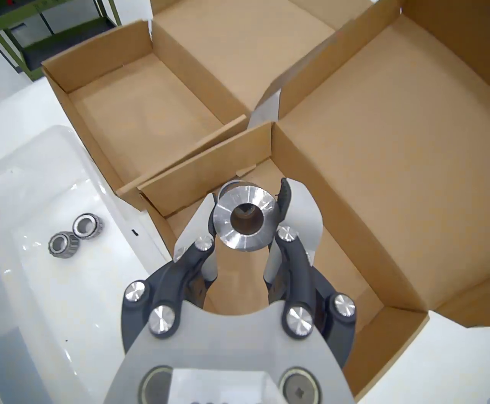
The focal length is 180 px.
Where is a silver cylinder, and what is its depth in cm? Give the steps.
Position in the image: (245, 216)
Edges: (237, 249), (255, 184)
Apparent size = √((255 - 237)² + (249 - 184)²) = 67 px
Physical size ≈ 4.0 cm
Distance = focal length × physical size / apparent size = 180 × 4.0 / 67 = 10.7 cm
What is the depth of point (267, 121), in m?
0.259
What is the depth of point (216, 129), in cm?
32.6
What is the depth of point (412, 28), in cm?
17.8
